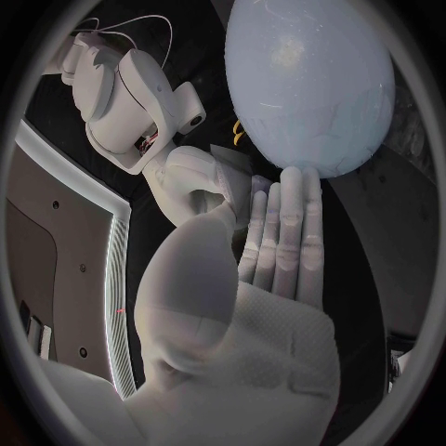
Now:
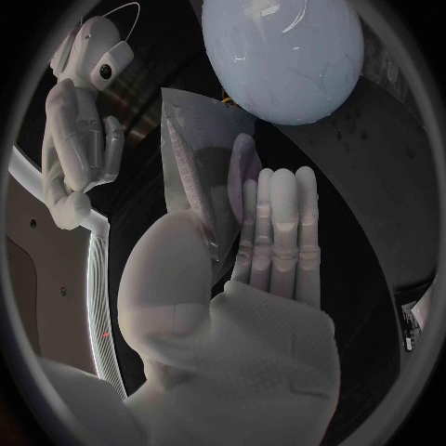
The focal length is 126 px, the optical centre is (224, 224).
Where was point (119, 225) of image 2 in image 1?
[140, 210]
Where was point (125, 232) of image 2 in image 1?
[146, 218]
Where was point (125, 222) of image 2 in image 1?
[147, 208]
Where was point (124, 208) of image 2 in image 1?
[146, 195]
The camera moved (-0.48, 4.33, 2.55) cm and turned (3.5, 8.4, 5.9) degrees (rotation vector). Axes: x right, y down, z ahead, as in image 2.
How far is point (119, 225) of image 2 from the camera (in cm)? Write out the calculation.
Match in image 1: (140, 210)
Lens distortion: too large to triangulate
Estimated depth ≈ 102.9 cm
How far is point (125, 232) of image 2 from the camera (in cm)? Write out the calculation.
Match in image 1: (146, 218)
Lens distortion: too large to triangulate
Estimated depth ≈ 95.0 cm
